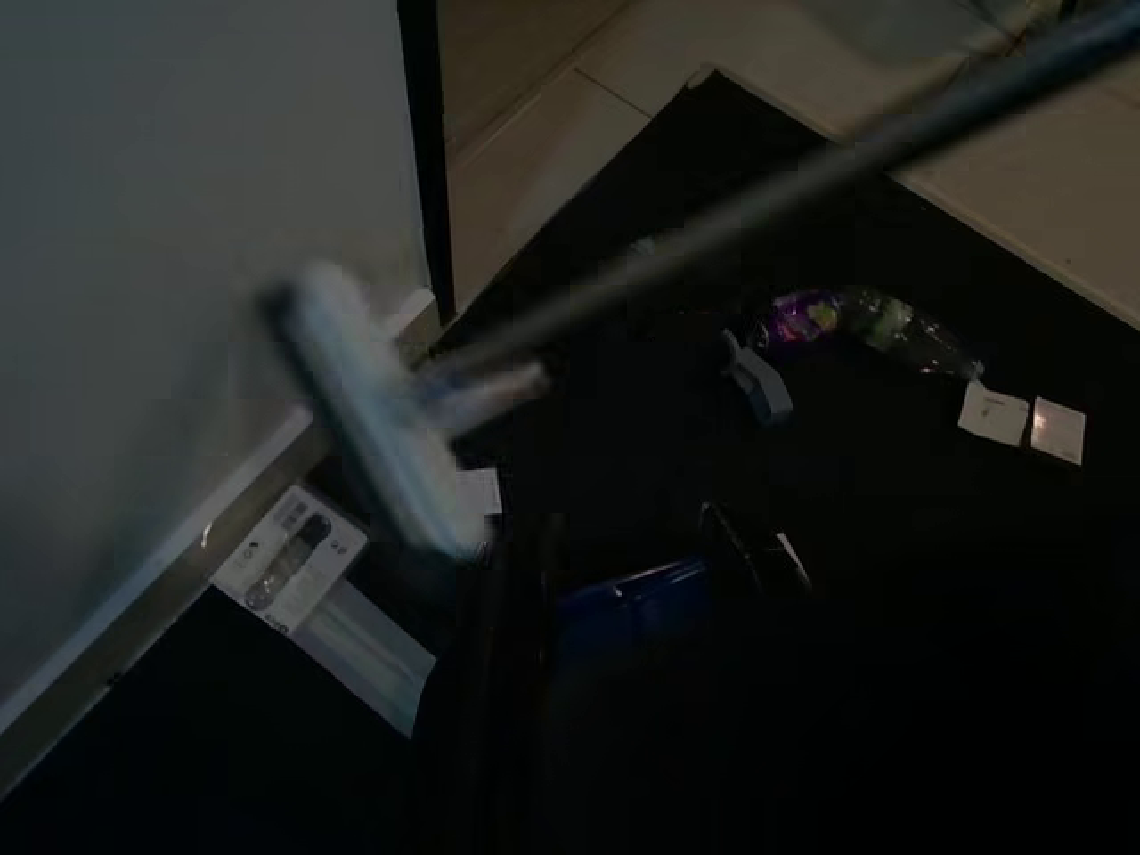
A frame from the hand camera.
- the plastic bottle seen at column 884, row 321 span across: 0.052m
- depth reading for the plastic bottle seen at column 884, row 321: 0.772m
